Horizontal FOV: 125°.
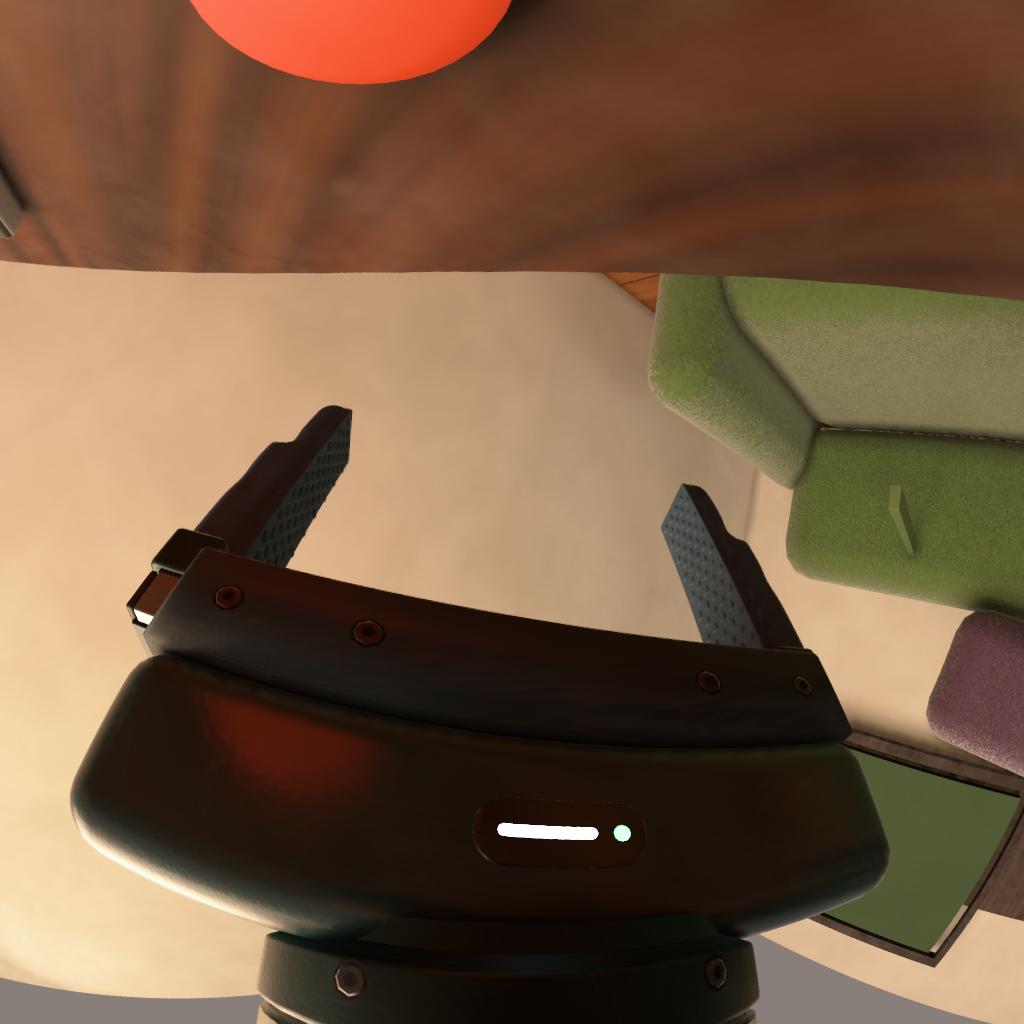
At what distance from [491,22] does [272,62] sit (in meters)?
0.04

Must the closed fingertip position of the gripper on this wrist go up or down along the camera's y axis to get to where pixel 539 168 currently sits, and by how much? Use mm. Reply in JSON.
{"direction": "up", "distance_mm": 83}

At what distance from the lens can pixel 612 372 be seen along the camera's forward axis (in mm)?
1456

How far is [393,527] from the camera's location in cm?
106.8

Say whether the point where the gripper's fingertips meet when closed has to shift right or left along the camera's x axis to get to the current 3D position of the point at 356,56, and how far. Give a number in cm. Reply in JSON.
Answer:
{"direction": "left", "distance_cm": 2.9}

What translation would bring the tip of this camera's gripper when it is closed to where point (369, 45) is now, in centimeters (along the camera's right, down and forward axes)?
(-2.6, -6.7, -10.3)

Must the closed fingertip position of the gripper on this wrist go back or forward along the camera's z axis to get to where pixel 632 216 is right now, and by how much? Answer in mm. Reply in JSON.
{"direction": "back", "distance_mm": 32}

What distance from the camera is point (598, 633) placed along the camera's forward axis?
0.07m

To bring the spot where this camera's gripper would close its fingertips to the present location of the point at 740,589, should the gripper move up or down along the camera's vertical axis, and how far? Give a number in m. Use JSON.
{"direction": "down", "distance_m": 0.033}

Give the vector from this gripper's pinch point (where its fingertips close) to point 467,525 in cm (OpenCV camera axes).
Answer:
(-11.5, 4.8, 103.9)

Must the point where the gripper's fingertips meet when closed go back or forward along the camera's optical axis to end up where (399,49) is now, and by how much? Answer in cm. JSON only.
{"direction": "back", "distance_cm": 10.1}

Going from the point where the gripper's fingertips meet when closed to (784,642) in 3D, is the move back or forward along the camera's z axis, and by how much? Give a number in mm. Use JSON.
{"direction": "back", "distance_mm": 58}

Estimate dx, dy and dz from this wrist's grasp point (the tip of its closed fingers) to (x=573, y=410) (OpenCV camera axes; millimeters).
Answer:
(182, -289, 1216)

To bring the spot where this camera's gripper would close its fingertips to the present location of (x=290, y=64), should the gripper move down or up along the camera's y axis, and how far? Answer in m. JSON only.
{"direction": "up", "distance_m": 0.071}

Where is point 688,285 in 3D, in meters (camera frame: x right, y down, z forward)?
(0.380, -0.488, 0.880)

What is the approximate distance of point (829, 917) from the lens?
46.94 inches

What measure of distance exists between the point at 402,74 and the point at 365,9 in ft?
0.06

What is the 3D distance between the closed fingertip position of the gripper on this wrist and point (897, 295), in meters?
0.91

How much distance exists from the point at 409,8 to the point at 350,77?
23mm

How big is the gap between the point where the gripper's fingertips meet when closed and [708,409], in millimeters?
909
